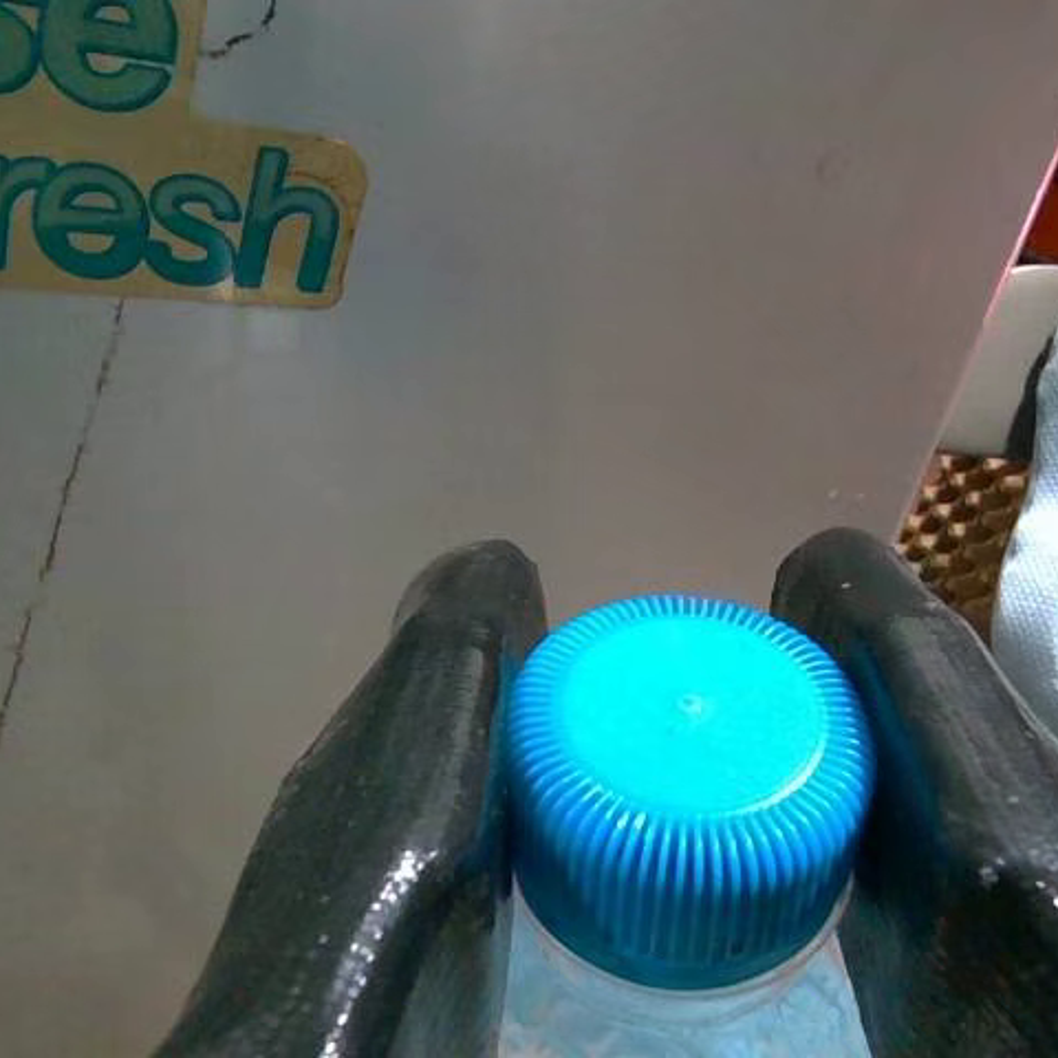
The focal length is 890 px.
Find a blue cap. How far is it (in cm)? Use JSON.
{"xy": [691, 761], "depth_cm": 6.8}
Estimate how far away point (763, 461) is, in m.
0.330
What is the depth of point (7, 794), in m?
0.303
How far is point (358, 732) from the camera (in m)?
0.066
